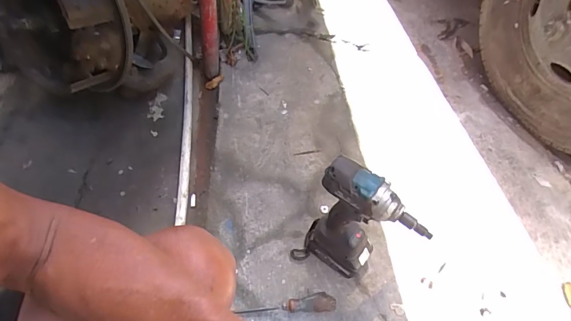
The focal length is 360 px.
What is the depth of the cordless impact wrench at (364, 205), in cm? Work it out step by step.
Opposite edges: (325, 188), (431, 233)
Actual size parallel to the image plane ≈ 20.4 cm
Size in pixels = √((431 - 325)² + (233 - 188)²) = 115 px
Depth = focal length × actual size / size in pixels = 360 × 20.4 / 115 = 63.9 cm
